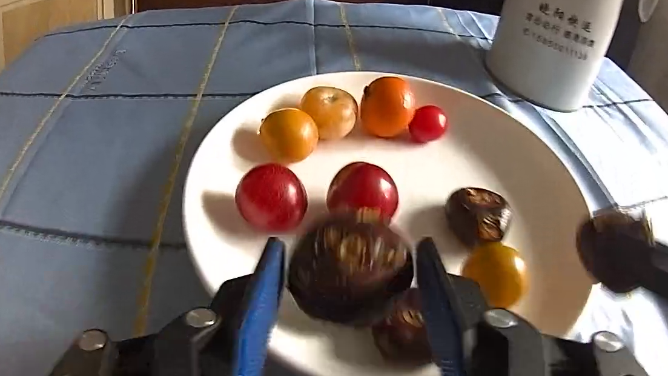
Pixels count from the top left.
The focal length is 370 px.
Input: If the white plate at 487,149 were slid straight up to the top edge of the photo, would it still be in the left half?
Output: no
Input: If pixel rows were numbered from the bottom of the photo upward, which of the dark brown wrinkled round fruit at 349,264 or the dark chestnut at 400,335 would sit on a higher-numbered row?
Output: the dark brown wrinkled round fruit
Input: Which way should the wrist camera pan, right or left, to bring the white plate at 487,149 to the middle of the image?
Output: right
